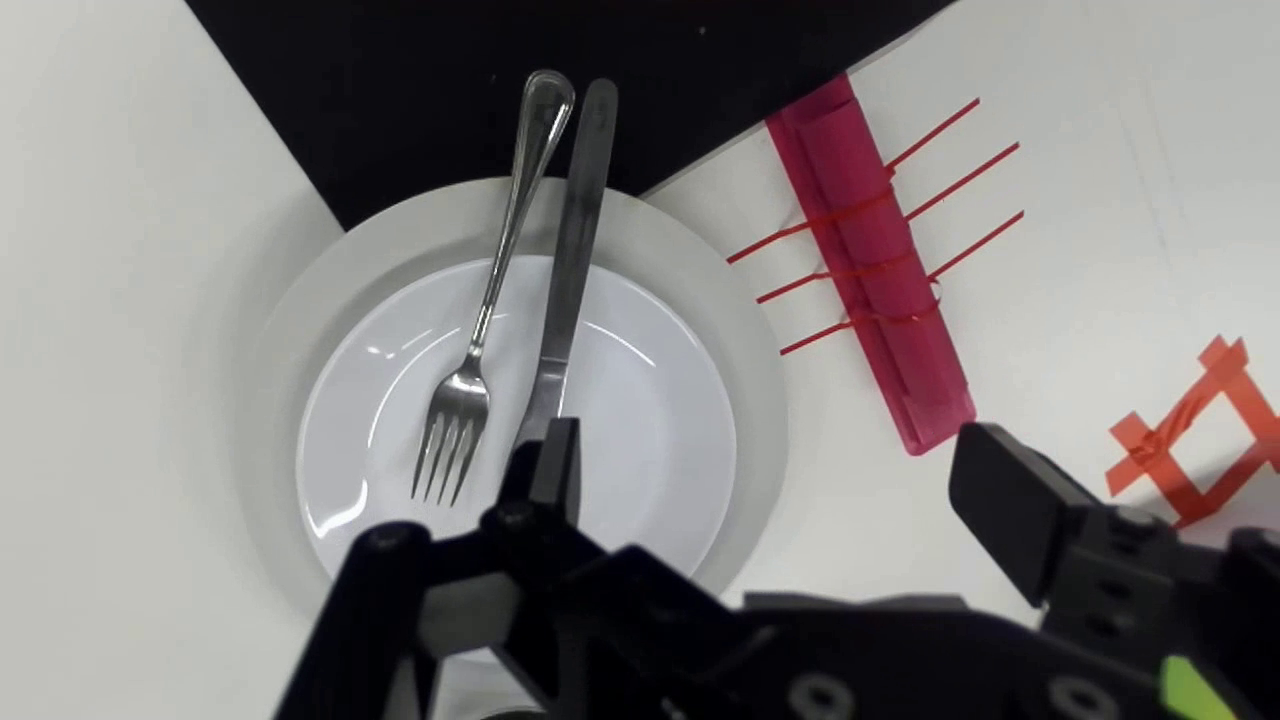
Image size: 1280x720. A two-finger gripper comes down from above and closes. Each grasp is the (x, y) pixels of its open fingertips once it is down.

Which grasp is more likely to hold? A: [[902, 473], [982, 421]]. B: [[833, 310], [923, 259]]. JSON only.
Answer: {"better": "B", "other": "slips"}

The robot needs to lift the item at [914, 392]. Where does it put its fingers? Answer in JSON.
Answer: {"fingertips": [[825, 295], [925, 263]]}

